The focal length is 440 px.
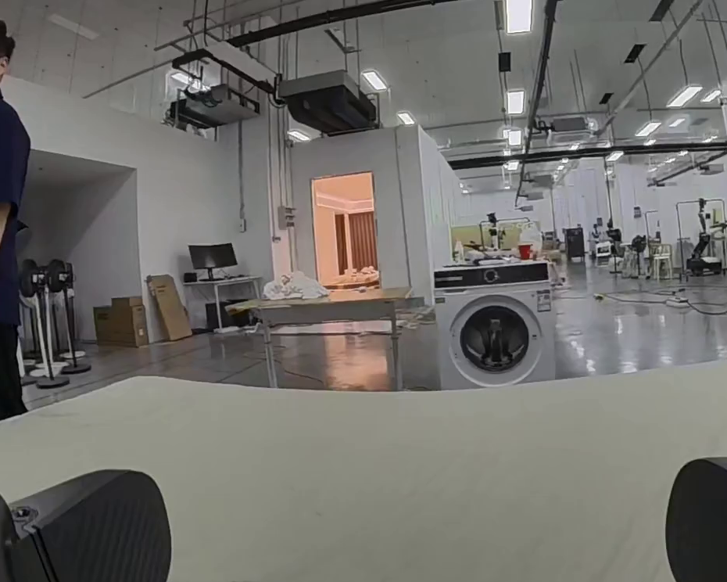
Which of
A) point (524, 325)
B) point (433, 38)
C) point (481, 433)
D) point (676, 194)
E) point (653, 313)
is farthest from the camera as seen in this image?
point (433, 38)

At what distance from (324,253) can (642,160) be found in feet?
21.438

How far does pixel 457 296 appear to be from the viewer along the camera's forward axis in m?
2.201

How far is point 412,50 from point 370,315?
813.0 cm

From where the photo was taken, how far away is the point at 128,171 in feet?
18.183

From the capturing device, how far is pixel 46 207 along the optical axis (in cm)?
607.6

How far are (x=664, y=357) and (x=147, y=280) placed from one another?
602.1 centimetres

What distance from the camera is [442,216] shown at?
26.413 feet

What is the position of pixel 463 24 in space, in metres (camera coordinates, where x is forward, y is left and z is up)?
(7.378, -1.829, 5.129)

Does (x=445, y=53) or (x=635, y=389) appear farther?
(x=445, y=53)

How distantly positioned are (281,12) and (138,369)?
223.35 inches

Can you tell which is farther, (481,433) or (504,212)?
(504,212)

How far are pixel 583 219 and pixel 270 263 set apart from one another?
19.132 ft

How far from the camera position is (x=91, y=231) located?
586.2 cm

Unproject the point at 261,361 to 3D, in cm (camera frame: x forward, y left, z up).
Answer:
(451.8, 105.9, -72.7)

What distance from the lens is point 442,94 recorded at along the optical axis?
8785mm

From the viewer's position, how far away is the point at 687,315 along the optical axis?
4.050 meters

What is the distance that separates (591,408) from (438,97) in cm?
916.3

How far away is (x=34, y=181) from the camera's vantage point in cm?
517.0

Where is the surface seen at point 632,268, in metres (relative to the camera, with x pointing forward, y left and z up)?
(7.444, -5.114, 0.349)

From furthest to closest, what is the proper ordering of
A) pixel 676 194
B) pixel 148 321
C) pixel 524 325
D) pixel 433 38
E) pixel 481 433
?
pixel 433 38
pixel 676 194
pixel 148 321
pixel 524 325
pixel 481 433

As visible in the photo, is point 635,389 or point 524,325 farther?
point 524,325

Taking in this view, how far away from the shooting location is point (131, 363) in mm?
4509
